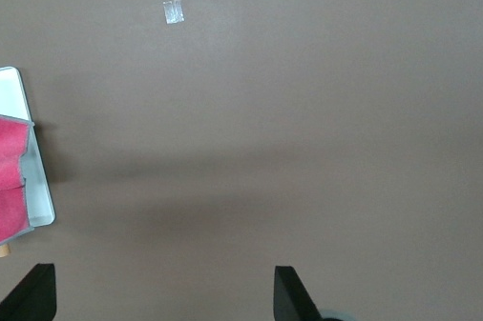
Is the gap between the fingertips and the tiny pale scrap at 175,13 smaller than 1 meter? yes
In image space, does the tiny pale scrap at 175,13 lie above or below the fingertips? above
